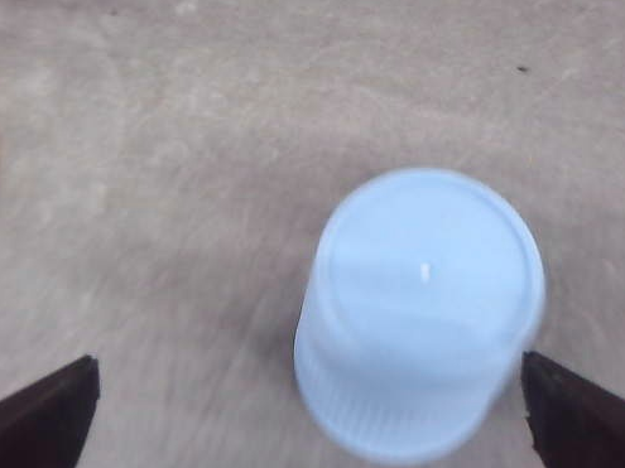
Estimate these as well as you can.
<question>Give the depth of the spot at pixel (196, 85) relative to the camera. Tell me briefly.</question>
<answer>That's 299 millimetres.</answer>
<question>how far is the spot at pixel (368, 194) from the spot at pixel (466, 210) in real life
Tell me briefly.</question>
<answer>They're about 26 millimetres apart.</answer>
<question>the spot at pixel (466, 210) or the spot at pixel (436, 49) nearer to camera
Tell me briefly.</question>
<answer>The spot at pixel (466, 210), by the look of it.</answer>
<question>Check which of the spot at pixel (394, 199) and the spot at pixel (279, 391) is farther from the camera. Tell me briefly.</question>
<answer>The spot at pixel (279, 391) lies farther out.</answer>
